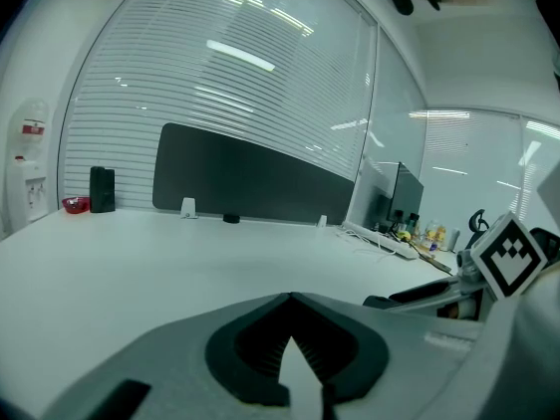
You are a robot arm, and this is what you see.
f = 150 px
Operator: Verify: width of the dark divider panel > 50 cm? Write 1 for yes and 0 for no.
Robot: 0
Operator: distance between the dark divider panel seen at (253, 184) and the monitor seen at (402, 193)? Give it in cm. Leave out the unit.
Robot: 89.3
Operator: Need the farther of the dark divider panel and the monitor from the camera.
Robot: monitor
